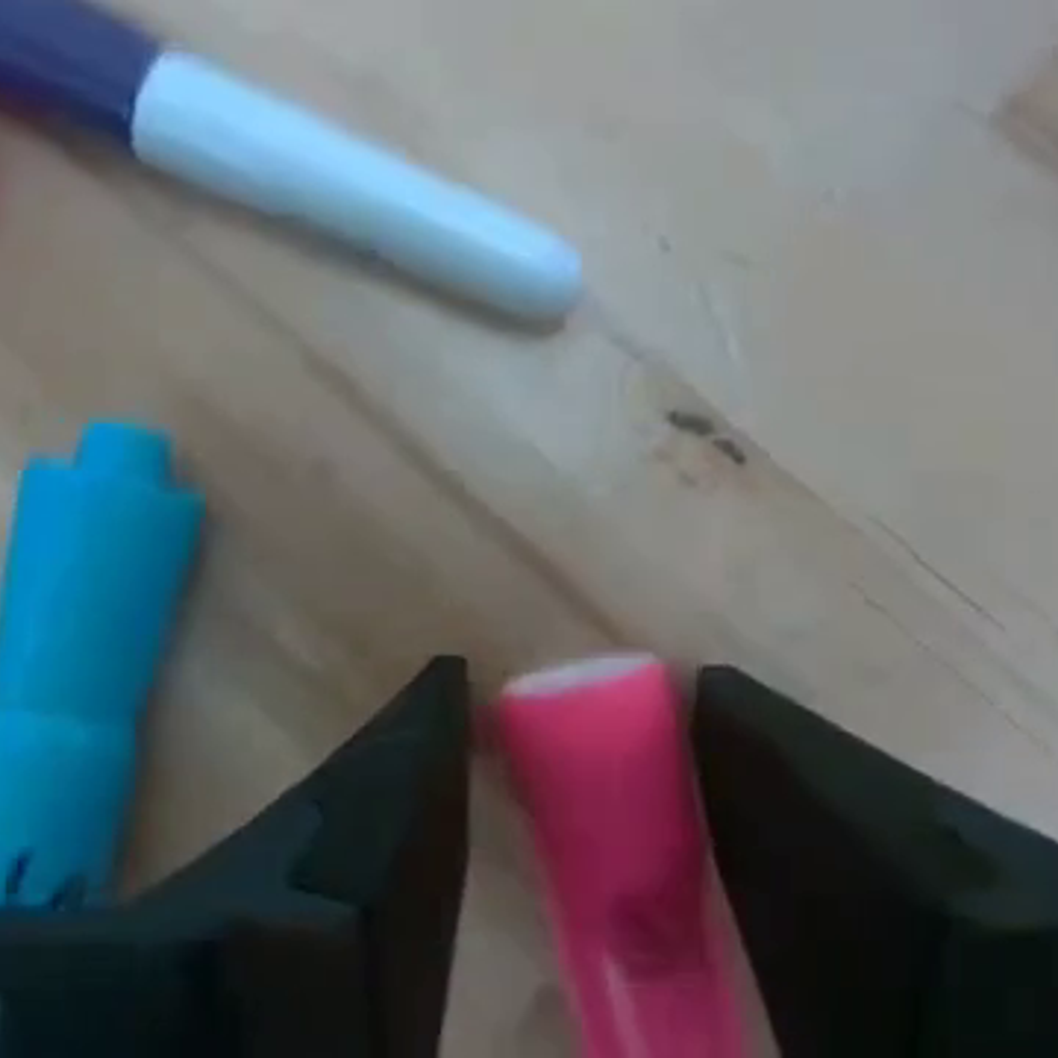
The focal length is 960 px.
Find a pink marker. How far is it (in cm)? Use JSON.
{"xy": [612, 839], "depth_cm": 9.3}
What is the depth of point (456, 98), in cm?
10.6
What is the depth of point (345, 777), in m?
0.08
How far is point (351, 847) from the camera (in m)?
0.07
